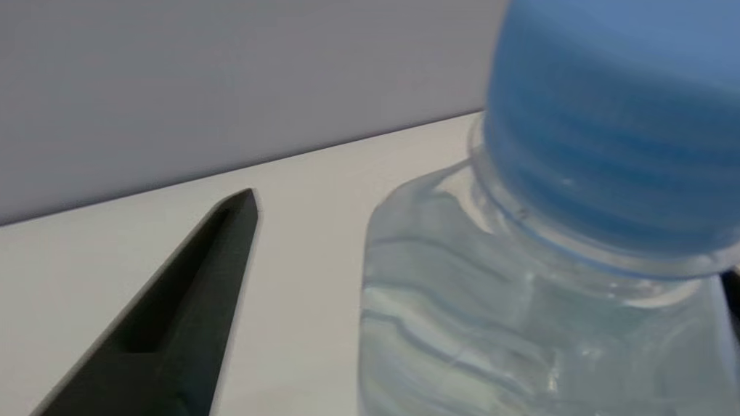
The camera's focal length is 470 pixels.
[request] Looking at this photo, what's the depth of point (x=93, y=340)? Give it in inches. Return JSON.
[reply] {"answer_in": 8.1}
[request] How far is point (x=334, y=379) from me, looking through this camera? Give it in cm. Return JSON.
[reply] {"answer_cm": 19.5}
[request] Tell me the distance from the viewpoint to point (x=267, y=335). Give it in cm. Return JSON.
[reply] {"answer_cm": 20.9}
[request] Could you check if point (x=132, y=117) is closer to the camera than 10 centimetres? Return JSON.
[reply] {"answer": false}
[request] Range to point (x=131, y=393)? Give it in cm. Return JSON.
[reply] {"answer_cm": 6.7}
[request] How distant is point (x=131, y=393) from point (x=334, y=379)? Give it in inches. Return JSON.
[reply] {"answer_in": 5.4}
